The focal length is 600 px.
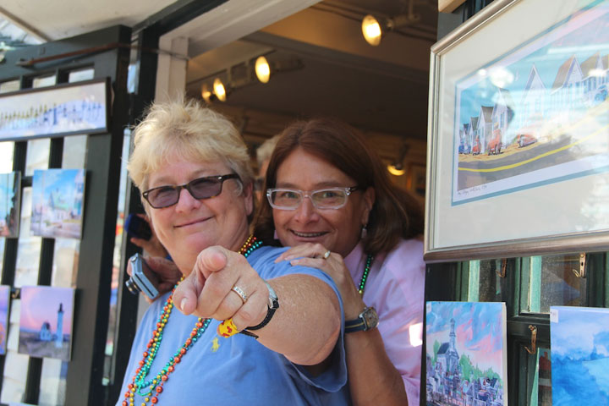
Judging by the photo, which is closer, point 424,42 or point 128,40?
point 128,40

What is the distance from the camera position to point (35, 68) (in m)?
2.77

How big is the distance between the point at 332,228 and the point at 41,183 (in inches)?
57.8

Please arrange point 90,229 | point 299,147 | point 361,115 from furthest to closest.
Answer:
point 361,115
point 90,229
point 299,147

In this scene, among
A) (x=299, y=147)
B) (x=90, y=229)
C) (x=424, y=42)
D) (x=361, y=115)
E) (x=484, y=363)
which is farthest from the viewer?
(x=361, y=115)

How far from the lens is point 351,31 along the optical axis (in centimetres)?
502

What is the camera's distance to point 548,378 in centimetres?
91

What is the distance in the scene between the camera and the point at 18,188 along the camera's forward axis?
109 inches

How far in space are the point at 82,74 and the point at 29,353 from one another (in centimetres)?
124

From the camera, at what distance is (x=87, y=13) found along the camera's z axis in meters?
2.51

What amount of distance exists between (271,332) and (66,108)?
1976 millimetres

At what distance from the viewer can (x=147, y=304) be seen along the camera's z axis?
2.60 m

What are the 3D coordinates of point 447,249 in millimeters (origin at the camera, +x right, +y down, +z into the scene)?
(271, 87, 1131)

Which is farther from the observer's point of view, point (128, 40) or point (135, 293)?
point (128, 40)

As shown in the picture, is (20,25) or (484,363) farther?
(20,25)

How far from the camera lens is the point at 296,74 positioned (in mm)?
5816

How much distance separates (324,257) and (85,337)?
4.58 feet

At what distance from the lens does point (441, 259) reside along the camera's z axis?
116 cm

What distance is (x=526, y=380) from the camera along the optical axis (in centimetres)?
95

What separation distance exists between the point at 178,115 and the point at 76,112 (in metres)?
0.99

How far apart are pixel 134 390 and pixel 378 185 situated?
0.96m

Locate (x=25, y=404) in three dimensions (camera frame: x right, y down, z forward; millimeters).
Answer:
(-1147, 830, 2457)

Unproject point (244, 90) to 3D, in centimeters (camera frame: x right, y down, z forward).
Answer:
(-63, -119, 629)
